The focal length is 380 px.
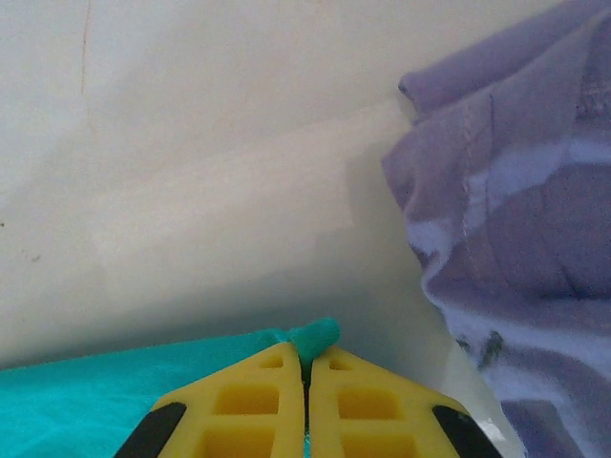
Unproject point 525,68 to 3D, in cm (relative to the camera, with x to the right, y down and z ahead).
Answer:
(5.4, -3.9, 9.0)

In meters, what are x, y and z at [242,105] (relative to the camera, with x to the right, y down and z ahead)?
(-0.023, -0.046, 0.138)

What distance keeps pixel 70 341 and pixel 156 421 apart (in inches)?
5.47

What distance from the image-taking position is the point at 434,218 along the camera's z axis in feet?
0.324

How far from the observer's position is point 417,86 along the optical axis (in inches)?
4.41

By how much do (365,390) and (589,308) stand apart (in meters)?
0.061

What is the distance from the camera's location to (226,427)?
0.059 metres

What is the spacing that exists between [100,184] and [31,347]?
0.088m

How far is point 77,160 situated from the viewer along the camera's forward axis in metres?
0.155

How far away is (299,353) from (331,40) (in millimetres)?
103

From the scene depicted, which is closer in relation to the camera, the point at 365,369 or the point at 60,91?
the point at 365,369

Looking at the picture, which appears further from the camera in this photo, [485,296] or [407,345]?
[407,345]

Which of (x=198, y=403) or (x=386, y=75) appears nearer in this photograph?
(x=198, y=403)

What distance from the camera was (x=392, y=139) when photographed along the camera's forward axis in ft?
0.422

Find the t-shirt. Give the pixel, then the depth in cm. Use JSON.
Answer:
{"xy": [320, 336], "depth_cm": 8.9}

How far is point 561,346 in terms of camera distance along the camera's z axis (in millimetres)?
92

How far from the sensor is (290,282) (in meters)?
0.143

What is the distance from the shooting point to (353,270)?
5.43 inches
